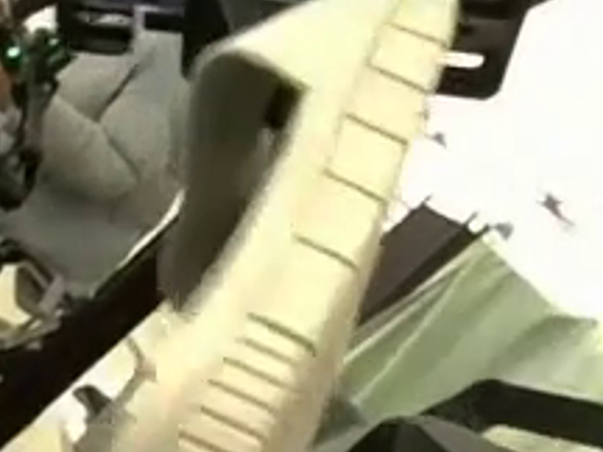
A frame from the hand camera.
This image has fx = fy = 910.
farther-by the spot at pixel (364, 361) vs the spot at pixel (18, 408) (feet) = 8.6
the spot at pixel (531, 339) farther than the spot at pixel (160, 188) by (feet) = 3.2
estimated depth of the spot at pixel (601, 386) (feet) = 9.3
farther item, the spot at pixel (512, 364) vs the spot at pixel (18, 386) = spot at pixel (512, 364)
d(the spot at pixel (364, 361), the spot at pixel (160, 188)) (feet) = 4.7
